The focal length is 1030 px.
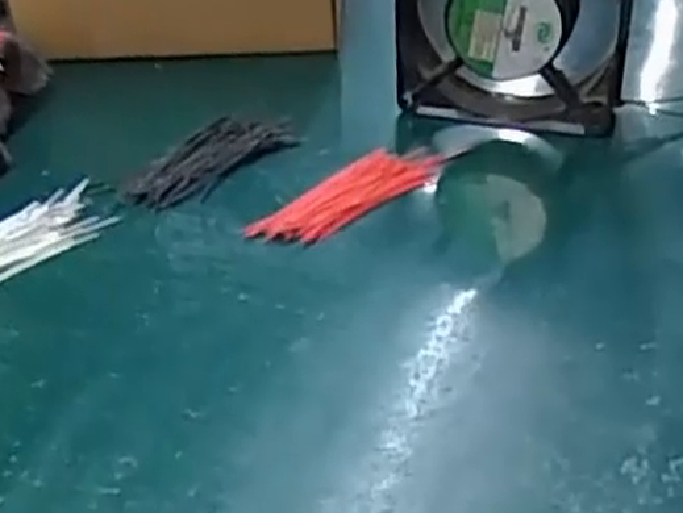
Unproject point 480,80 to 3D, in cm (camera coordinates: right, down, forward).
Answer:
(8.0, -10.1, 60.4)

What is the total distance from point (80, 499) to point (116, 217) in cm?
19.6

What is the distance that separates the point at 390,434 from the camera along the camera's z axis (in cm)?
38.8

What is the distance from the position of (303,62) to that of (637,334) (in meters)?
0.33

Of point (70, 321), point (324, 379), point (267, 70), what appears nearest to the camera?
point (324, 379)

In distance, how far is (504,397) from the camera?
15.94 inches

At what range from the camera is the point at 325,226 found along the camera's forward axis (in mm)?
511

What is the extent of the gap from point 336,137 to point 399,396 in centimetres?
24.0

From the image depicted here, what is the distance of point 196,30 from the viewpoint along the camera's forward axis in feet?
2.33

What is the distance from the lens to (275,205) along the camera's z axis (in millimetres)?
535

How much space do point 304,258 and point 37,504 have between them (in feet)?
0.59

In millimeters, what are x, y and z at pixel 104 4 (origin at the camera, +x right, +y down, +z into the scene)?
(-162, -172, 698)

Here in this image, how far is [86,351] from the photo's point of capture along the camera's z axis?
1.447 feet

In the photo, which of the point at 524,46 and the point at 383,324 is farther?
the point at 524,46

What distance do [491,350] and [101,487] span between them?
0.17 metres

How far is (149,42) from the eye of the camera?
0.73 m

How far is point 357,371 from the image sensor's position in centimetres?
41.9

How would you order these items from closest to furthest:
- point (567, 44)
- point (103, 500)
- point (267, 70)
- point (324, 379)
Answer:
point (103, 500) → point (324, 379) → point (567, 44) → point (267, 70)

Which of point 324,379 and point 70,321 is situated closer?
point 324,379

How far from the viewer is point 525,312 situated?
44.8 cm

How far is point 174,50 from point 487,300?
377 mm

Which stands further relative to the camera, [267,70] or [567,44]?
[267,70]

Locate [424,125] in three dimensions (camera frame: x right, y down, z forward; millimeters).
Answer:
(47, -75, 597)
